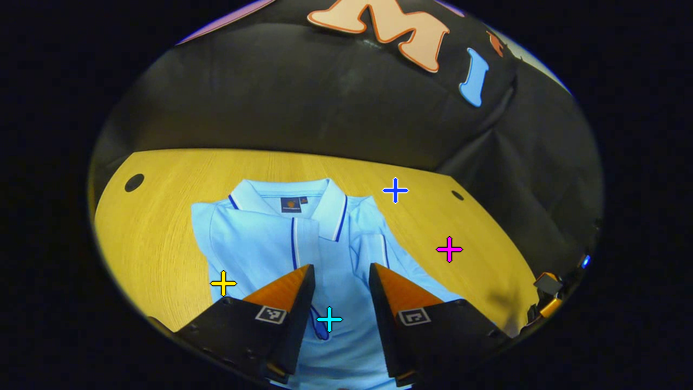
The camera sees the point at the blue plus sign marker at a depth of 14 inches.
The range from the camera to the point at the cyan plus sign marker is 5 inches.
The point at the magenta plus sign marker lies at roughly 10 inches from the camera.
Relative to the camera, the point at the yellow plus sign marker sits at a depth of 5 inches.
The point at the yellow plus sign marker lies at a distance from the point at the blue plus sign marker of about 14 inches.
